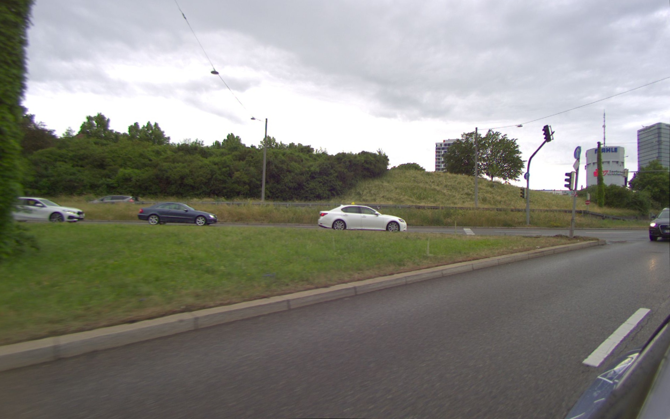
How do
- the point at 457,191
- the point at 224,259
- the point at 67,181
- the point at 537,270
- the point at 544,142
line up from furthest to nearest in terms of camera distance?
the point at 457,191, the point at 67,181, the point at 544,142, the point at 537,270, the point at 224,259

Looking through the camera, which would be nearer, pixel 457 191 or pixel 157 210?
pixel 157 210

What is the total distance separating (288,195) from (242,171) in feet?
21.5

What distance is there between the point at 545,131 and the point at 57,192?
49204mm

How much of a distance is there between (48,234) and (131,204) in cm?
2011

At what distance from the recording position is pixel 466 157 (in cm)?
6506

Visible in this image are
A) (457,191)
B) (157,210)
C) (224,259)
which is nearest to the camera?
(224,259)

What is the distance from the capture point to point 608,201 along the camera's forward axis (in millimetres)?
56167

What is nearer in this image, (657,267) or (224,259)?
(224,259)

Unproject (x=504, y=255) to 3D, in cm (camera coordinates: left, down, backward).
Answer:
(-494, 135, -988)

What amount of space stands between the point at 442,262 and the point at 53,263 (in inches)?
329

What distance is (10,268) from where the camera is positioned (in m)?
6.38

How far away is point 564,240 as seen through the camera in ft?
45.4

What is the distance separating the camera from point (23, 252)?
7.86 m

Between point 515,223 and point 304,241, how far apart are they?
903 inches

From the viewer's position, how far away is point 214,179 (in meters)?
44.3

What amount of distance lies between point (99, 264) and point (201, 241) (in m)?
3.40

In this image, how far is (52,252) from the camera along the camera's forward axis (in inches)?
308

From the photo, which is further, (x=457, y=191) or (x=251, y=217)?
(x=457, y=191)

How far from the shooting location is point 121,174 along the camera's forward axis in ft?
138

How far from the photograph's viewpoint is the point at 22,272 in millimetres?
5966

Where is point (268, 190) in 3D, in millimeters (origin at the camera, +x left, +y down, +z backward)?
(8109, -1924, -45341)

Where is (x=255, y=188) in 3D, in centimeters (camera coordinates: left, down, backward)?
(977, -208, -4504)
